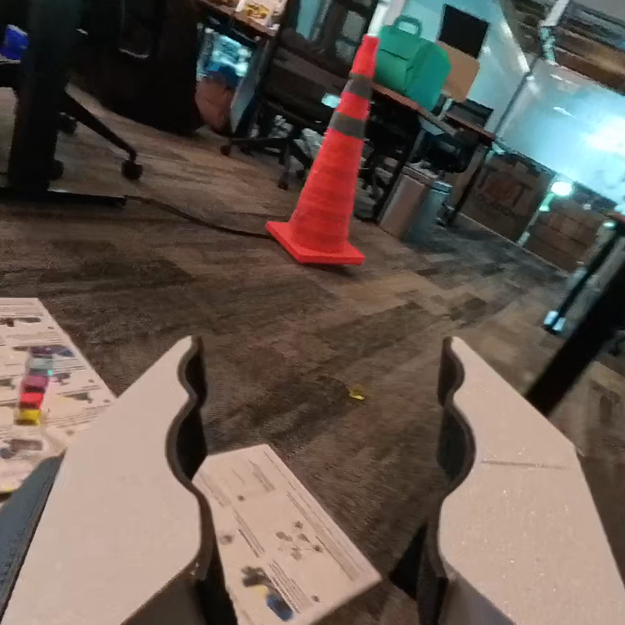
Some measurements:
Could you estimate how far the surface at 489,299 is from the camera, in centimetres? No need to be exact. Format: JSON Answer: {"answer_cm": 280}
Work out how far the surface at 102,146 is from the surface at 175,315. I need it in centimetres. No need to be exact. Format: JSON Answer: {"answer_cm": 128}
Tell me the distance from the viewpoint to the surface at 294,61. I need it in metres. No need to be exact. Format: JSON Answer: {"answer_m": 2.92}
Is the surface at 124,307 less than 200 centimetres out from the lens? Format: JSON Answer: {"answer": true}
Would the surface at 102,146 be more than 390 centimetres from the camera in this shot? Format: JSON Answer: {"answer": false}
